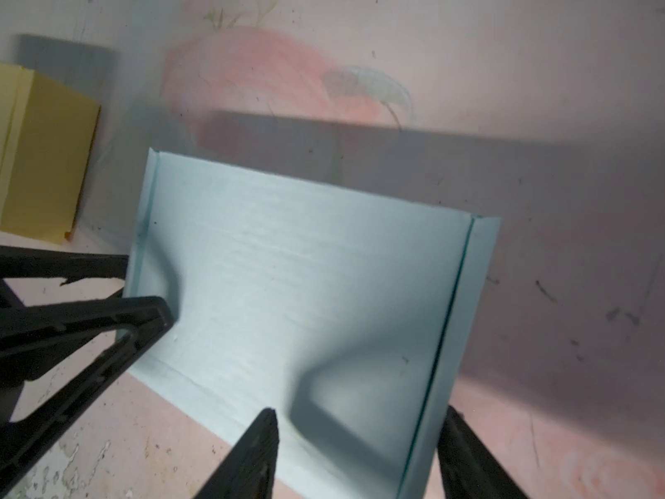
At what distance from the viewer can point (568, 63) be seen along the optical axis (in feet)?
0.355

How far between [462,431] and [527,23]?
0.489ft

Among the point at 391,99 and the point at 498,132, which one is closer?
the point at 498,132

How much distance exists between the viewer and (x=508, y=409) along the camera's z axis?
0.108m

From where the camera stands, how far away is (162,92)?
0.211 meters

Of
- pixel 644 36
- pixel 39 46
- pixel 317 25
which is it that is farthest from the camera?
pixel 39 46

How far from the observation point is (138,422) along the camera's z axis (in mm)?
203

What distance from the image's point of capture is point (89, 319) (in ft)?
0.358

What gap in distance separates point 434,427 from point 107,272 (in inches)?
6.41

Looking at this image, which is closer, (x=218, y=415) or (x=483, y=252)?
(x=483, y=252)

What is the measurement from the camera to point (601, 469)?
94 millimetres

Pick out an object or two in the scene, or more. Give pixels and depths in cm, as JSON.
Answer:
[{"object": "folded yellow box", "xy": [19, 151], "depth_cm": 20.8}]

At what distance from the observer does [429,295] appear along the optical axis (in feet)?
0.272

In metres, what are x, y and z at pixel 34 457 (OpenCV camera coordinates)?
(-0.104, 0.068, 0.103)

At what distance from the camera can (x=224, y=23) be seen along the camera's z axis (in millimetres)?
190

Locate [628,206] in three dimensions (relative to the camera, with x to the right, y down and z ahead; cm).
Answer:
(10.9, -1.5, 9.7)

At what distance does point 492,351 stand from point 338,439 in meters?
0.071

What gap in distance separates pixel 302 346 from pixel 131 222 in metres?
0.187
